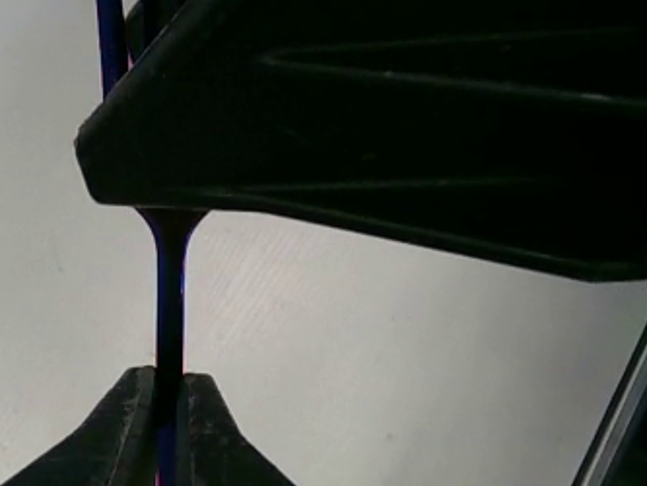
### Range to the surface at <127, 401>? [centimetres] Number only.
12.0

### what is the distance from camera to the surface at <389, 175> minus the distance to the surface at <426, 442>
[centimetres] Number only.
-29.2

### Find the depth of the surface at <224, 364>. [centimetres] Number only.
39.2

